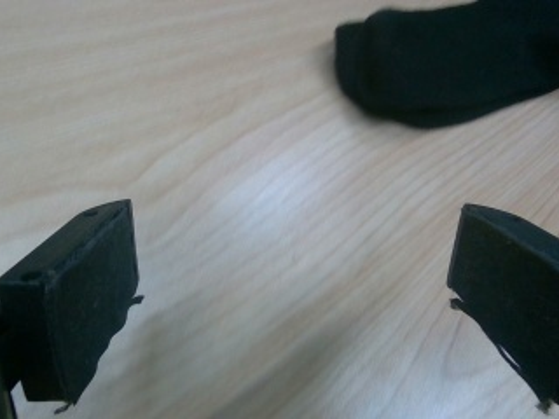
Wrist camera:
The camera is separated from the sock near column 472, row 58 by 22.3 cm.
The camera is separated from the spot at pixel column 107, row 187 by 13.4 cm.
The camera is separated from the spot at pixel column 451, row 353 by 13.0 cm.
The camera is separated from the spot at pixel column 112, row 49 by 17.5 cm.
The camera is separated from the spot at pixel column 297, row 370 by 11.6 cm.
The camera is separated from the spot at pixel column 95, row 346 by 7.5 cm.
